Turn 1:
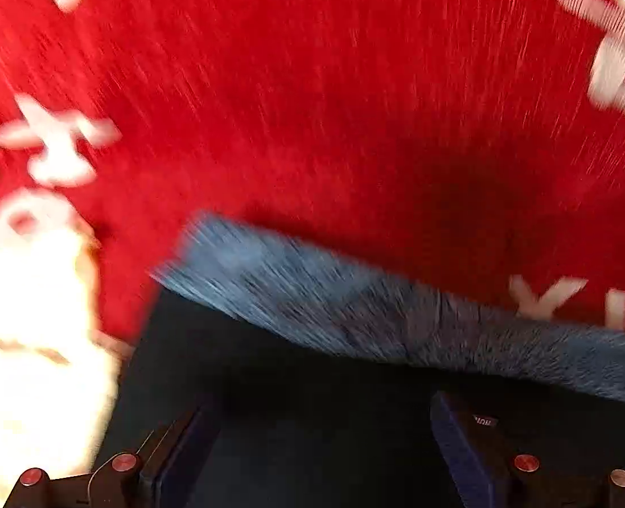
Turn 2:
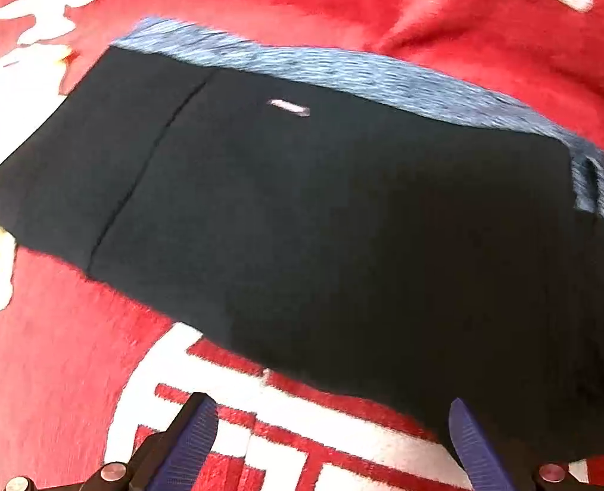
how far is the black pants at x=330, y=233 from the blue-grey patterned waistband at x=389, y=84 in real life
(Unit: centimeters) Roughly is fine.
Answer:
12 centimeters.
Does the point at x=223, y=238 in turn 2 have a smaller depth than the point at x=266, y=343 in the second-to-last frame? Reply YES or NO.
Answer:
NO.
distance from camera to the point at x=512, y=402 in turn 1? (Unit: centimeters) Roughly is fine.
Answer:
14 centimeters.
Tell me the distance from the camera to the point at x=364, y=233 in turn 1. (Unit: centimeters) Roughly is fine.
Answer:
20 centimeters.
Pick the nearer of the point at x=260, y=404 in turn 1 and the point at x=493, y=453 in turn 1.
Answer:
The point at x=493, y=453 in turn 1.
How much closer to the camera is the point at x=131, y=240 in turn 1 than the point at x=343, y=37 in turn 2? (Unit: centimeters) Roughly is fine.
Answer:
5 centimeters.
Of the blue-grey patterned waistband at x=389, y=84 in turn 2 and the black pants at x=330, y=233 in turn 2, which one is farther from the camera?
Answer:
The blue-grey patterned waistband.
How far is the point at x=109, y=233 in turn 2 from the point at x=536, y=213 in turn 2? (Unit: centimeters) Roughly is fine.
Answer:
25 centimeters.
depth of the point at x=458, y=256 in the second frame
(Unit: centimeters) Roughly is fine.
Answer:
19 centimeters.
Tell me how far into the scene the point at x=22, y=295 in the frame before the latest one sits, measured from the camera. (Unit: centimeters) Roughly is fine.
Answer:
20 centimeters.
